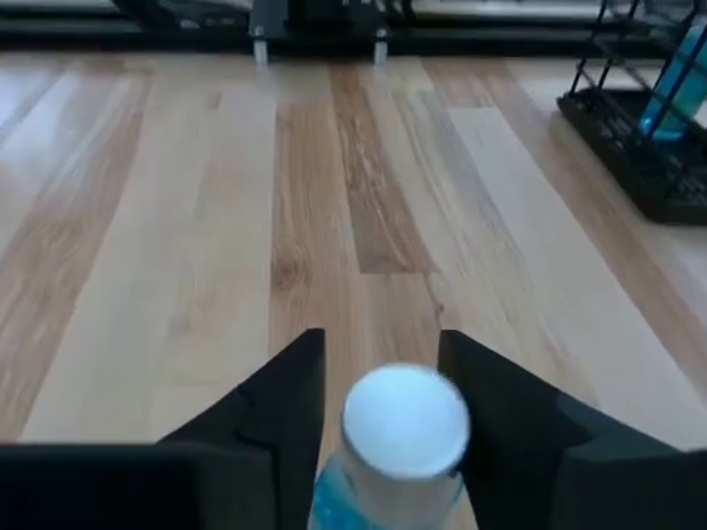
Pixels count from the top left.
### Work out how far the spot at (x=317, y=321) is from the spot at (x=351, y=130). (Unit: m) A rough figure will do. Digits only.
0.18

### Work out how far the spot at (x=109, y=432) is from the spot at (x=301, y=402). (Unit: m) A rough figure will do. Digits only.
0.13

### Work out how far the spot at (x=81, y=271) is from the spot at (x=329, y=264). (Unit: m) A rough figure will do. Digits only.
0.12

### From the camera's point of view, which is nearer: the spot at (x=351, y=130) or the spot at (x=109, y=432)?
spot at (x=109, y=432)

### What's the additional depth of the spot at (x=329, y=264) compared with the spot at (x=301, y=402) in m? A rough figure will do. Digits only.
0.17

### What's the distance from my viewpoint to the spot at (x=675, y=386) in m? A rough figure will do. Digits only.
0.20

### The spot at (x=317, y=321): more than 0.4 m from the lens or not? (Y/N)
N

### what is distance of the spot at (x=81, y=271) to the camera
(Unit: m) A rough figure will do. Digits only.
0.22

